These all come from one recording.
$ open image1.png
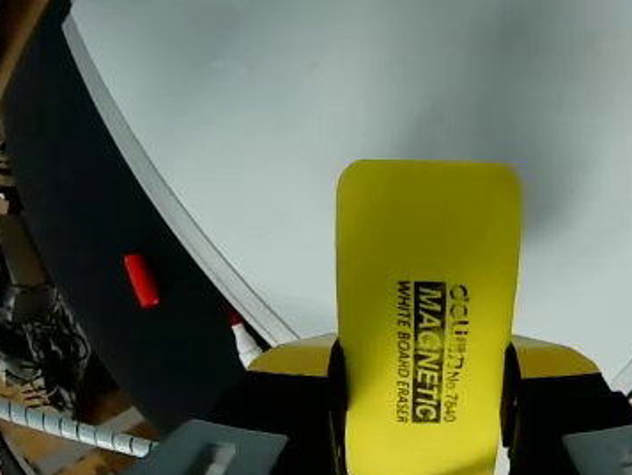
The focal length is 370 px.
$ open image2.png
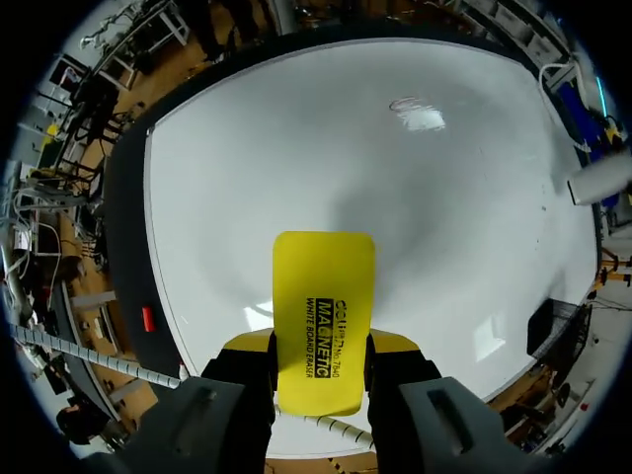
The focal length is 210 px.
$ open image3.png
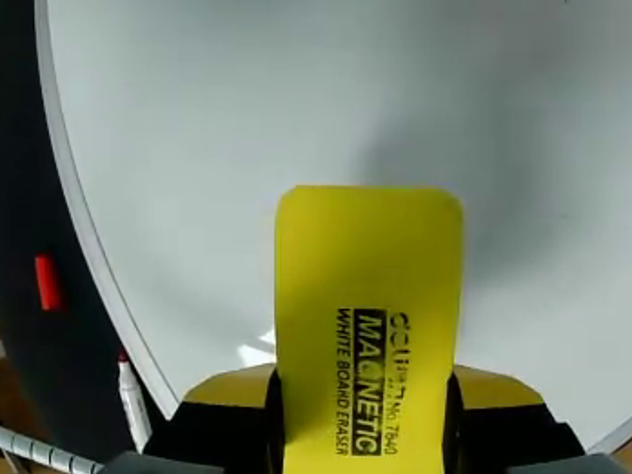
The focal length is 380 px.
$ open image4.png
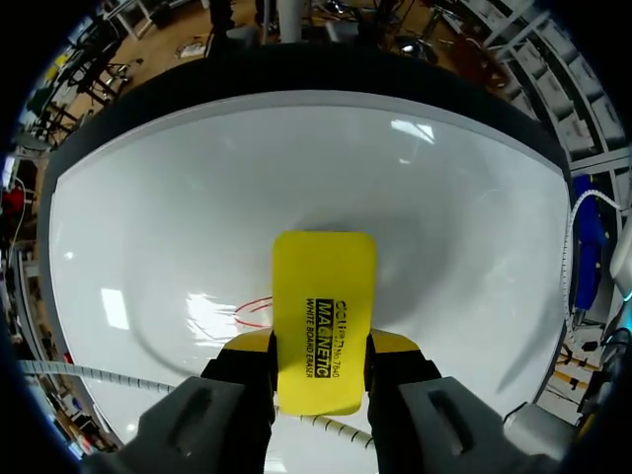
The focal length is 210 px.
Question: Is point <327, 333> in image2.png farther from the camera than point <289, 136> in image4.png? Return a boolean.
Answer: False

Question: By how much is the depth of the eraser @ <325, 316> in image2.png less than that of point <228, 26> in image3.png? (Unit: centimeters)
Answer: 11.0cm.

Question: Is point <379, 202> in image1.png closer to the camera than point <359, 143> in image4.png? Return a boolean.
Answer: True

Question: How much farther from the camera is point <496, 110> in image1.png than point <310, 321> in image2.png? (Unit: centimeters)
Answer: 7.9cm.

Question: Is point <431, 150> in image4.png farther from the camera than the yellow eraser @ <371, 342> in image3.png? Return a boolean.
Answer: True

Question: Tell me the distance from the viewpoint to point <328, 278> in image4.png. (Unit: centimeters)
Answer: 9.1cm.

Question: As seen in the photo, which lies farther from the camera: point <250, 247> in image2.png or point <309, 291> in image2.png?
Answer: Point <250, 247> in image2.png.

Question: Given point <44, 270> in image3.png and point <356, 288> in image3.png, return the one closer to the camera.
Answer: Point <356, 288> in image3.png.

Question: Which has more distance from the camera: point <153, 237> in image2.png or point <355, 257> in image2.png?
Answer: Point <153, 237> in image2.png.

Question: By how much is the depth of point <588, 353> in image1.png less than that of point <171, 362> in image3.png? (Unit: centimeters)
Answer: 5.0cm.

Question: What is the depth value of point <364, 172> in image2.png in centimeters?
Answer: 19.8cm.

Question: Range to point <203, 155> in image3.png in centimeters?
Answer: 20.3cm.

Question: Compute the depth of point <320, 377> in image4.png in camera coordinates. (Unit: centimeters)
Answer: 8.8cm.

